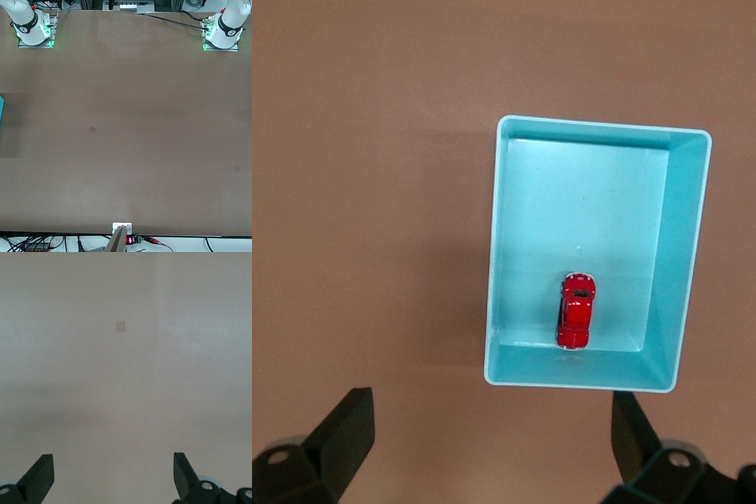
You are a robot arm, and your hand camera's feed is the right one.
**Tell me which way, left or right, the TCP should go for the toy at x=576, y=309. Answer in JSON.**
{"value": "right"}

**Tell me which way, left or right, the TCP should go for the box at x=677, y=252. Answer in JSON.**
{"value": "right"}

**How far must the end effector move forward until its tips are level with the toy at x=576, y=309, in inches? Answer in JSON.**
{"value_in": 14.3}

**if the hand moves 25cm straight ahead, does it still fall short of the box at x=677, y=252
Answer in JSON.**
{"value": true}

